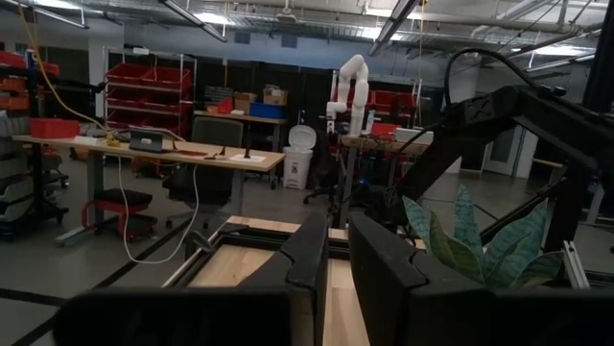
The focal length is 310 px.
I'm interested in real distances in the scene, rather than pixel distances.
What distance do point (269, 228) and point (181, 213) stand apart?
8.160ft

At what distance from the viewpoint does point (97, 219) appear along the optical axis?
245.5 cm

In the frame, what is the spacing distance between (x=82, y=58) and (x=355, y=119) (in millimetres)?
4835

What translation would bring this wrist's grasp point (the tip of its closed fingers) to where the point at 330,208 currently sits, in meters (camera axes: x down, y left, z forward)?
(0.336, -0.224, 3.288)

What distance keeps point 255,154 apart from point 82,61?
4.303 metres

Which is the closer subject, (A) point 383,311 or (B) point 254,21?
(A) point 383,311

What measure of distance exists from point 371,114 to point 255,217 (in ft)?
4.894

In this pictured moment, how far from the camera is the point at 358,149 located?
2.341 meters

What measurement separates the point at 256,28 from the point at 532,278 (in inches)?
209.26

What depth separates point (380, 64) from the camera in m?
5.093

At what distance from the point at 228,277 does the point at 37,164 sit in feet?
8.570

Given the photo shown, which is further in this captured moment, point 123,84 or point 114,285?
point 123,84

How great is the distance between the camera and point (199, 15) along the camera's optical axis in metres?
4.652

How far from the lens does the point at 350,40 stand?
16.343 ft

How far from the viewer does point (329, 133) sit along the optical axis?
2377mm

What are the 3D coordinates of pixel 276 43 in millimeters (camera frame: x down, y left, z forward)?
(-2114, 519, 4976)

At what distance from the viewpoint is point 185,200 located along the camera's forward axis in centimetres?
244.0

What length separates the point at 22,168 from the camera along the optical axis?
88.83 inches

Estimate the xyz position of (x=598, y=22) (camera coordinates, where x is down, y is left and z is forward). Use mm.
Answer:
(-1883, -3569, 3807)

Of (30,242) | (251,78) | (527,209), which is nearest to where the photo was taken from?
(527,209)

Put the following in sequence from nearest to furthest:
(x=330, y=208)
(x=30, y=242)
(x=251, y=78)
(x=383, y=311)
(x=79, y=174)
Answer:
1. (x=383, y=311)
2. (x=30, y=242)
3. (x=330, y=208)
4. (x=79, y=174)
5. (x=251, y=78)

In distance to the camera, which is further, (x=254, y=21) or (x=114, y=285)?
(x=254, y=21)

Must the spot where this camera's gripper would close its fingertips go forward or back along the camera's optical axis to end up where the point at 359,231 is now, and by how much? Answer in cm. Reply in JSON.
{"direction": "back", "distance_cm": 2.0}

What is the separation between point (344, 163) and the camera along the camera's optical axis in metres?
2.603

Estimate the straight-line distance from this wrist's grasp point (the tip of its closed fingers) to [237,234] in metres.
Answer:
0.642

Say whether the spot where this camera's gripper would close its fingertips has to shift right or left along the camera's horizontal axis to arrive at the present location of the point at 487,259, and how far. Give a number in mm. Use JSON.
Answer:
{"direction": "right", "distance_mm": 189}

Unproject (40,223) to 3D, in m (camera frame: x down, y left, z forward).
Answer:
(0.389, 2.177, 2.492)
